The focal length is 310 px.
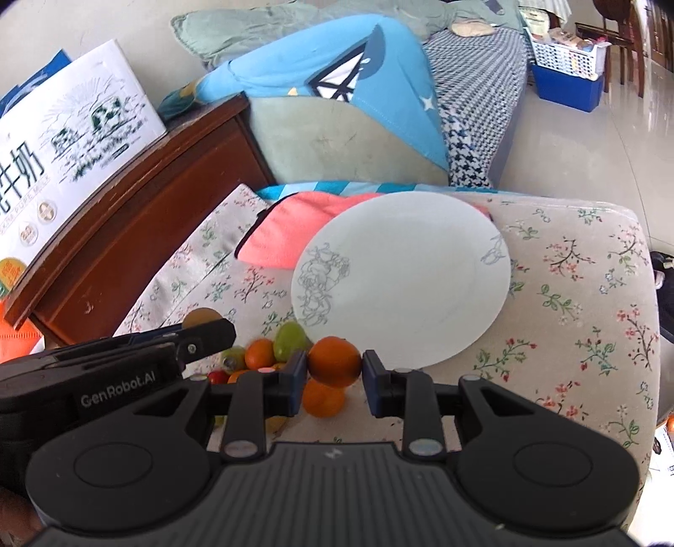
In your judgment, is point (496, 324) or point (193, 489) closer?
point (193, 489)

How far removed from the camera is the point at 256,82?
401 mm

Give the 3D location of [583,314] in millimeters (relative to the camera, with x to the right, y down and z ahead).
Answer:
(212, 27, 201)

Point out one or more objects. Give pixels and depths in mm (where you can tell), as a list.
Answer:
- milk carton box [63,139]
- white plate [405,278]: 284 mm
- orange [335,366]: 133 mm
- pink cloth [291,227]: 369 mm

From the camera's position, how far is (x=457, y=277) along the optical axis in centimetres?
26.3

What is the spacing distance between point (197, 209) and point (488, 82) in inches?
28.85

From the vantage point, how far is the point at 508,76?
74.8cm

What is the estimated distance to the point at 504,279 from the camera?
0.234 meters

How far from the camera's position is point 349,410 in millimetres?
222

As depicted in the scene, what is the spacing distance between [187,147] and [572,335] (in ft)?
1.660

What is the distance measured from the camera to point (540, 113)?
108.5 cm

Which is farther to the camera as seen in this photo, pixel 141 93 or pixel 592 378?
pixel 141 93

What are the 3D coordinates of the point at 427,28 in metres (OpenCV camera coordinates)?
(0.429, -1.149, 1.019)

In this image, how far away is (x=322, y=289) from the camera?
0.301 meters

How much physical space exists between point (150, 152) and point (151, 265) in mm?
163

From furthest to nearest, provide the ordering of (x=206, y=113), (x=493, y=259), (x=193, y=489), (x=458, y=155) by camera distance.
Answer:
(x=458, y=155) → (x=206, y=113) → (x=493, y=259) → (x=193, y=489)

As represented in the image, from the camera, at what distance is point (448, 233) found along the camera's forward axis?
0.295m

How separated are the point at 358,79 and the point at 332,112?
0.236 feet
